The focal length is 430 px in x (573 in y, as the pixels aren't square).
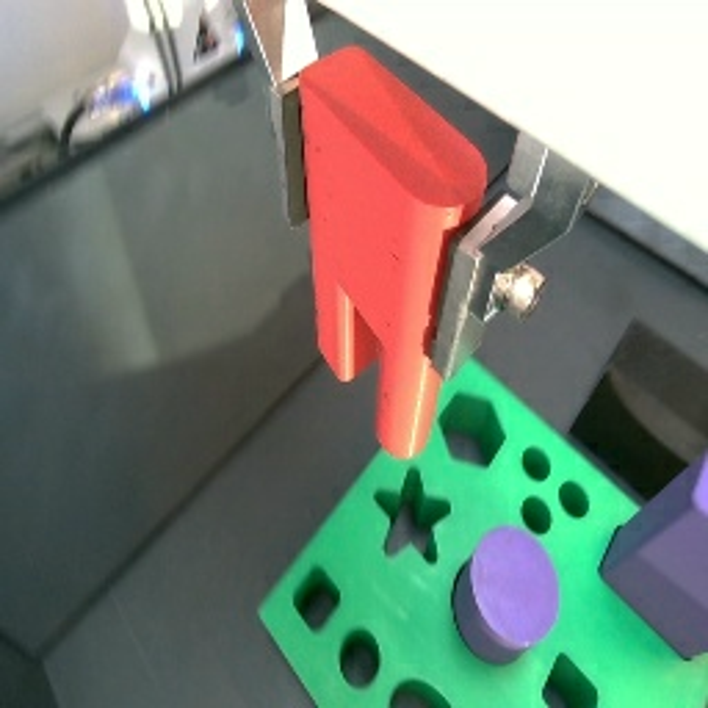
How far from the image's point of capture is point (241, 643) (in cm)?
32.5

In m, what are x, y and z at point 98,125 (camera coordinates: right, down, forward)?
(-0.322, -0.225, 0.557)

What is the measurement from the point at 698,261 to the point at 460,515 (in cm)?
38.1

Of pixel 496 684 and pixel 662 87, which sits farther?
pixel 496 684

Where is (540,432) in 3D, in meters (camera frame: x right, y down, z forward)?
(0.156, 0.046, 0.346)

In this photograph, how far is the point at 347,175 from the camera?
131mm

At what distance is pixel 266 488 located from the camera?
381 millimetres

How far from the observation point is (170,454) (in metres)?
0.36

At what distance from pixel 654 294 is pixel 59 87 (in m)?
0.89

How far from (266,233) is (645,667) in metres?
0.37

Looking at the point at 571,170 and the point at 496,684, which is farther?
the point at 496,684

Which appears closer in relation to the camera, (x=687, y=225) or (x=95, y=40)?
(x=687, y=225)

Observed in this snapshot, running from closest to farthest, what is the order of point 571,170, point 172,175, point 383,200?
point 571,170
point 383,200
point 172,175

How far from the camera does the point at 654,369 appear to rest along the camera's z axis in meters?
0.41

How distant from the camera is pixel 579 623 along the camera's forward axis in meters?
0.28

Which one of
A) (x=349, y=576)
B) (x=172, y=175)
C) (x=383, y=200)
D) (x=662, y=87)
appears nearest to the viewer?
(x=662, y=87)

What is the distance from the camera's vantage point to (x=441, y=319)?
4.91 inches

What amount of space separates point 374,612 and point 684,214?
26.9 cm

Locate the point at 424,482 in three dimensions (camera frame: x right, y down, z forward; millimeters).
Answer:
(60, 71, 328)

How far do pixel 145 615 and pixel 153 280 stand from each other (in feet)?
0.65

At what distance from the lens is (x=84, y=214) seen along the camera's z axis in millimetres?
322

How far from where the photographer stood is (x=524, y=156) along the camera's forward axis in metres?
0.10

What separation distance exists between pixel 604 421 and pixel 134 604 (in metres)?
0.40
